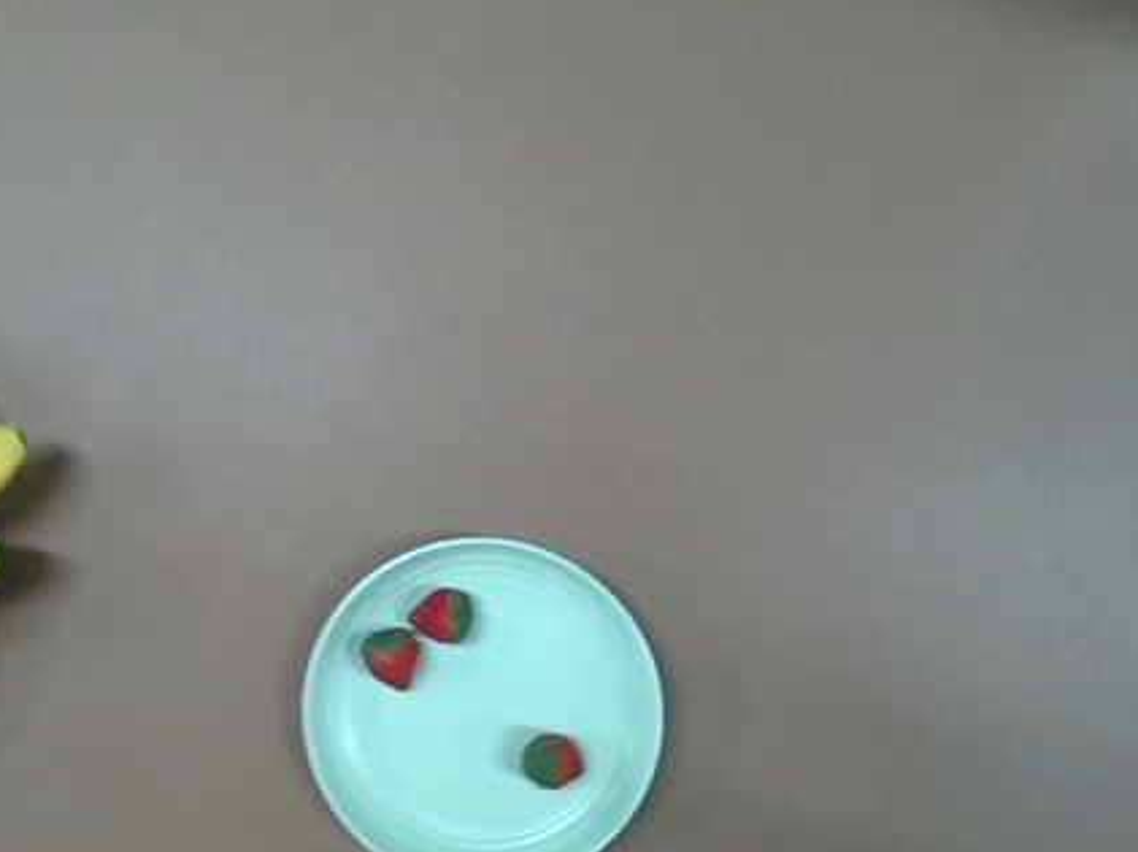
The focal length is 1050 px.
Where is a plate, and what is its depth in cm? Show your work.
Location: (412, 766)
Edges: (304, 715), (663, 715)
Size in the image = 663 - 304 = 359 px
True size ≈ 20.1 cm
Depth = focal length * true size / size in the image = 1050 * 20.1 / 359 = 58.8 cm
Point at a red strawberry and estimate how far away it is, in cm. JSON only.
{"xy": [390, 653], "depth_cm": 58.3}
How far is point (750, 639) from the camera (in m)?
0.589
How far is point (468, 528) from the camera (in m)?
0.601
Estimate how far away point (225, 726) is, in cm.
62.2
